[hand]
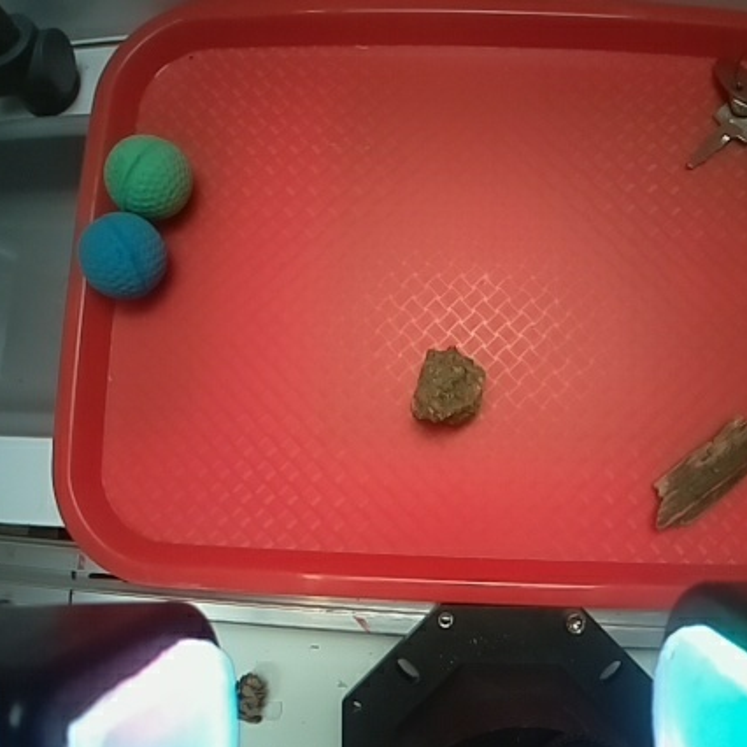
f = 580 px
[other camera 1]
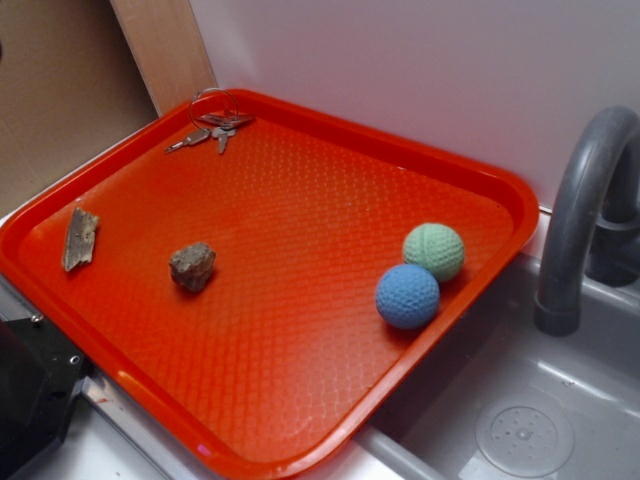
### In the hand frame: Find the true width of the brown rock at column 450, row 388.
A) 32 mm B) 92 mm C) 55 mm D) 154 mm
A

